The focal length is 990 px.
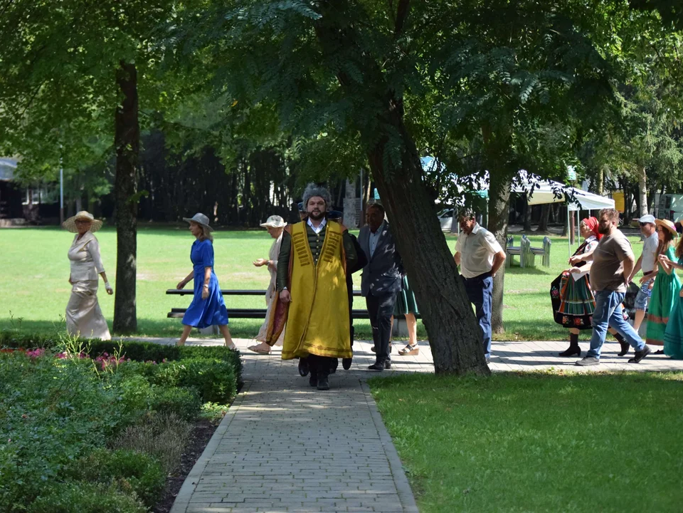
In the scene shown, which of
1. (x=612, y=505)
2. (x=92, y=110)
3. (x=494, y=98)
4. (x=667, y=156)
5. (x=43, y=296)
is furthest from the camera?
(x=667, y=156)

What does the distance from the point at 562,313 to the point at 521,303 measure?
8.73 m

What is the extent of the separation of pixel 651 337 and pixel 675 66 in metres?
3.76

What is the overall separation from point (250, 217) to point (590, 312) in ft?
172

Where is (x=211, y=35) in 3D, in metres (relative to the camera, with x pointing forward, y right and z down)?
(8.80, -1.15, -1.95)

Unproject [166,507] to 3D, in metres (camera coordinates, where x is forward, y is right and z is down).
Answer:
(5.42, -0.95, 1.37)

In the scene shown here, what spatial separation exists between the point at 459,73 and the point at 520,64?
0.67 metres

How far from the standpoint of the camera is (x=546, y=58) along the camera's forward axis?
903 cm

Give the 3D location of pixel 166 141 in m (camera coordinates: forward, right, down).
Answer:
(15.82, -2.78, -1.83)

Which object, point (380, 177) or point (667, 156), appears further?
point (667, 156)

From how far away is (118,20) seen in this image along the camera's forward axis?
12.7 metres

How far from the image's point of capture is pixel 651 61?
1413 cm

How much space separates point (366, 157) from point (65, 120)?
215 inches

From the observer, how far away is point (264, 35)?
8978mm

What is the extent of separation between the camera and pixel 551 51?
8981 mm

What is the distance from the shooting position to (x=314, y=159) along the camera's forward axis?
11.4 m

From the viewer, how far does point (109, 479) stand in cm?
539

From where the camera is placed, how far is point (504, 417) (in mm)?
7556

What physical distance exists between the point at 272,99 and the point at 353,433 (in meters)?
3.08

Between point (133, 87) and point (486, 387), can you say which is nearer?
point (486, 387)

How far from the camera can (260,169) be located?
60.9m

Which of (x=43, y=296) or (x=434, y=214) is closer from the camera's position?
(x=434, y=214)

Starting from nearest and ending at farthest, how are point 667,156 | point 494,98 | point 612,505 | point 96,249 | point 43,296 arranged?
point 612,505 → point 494,98 → point 96,249 → point 43,296 → point 667,156
